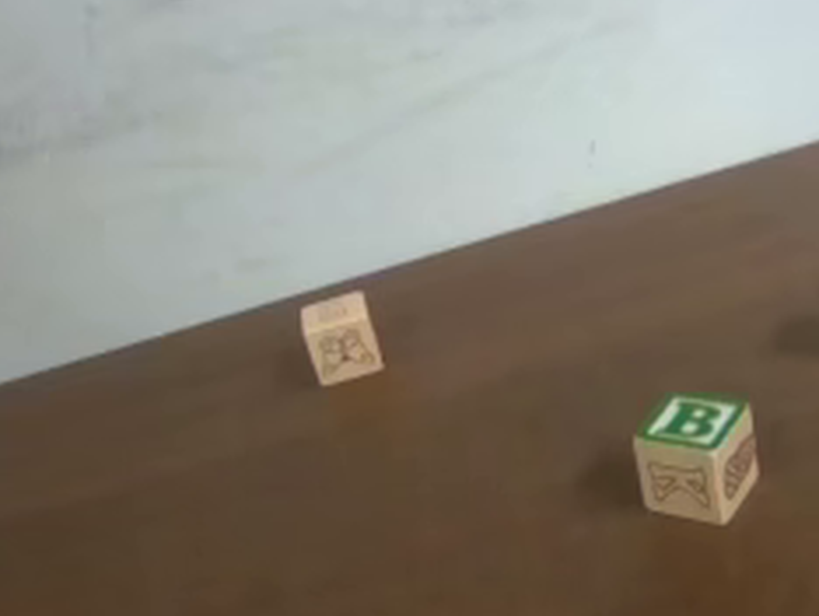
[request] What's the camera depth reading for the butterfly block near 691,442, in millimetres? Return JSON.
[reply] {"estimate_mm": 371}
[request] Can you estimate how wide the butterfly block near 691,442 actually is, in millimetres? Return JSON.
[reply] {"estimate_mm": 41}
